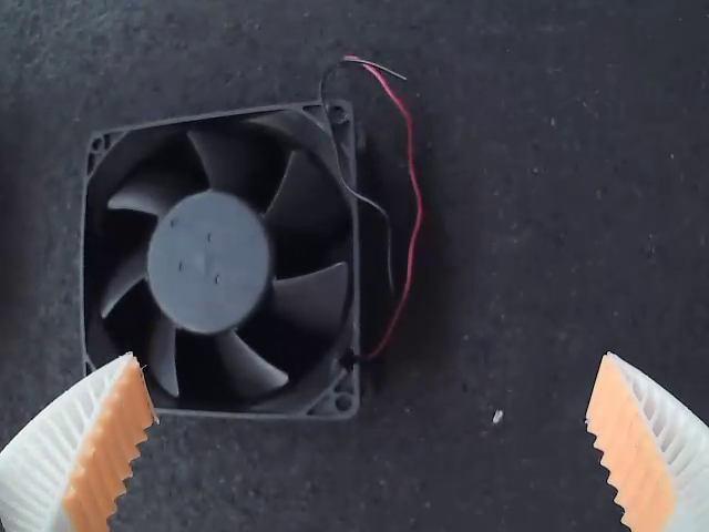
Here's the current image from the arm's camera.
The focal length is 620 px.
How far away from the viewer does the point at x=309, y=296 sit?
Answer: 17.9 cm, roughly.
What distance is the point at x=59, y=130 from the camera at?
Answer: That's 22.4 cm.
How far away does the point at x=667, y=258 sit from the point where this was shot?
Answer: About 19.2 cm from the camera.
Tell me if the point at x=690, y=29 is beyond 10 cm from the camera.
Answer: Yes.
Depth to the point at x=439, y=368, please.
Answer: About 19.8 cm from the camera.
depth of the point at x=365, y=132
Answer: 20.9 cm or so.
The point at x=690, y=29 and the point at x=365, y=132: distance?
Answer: Somewhere around 14.5 cm.
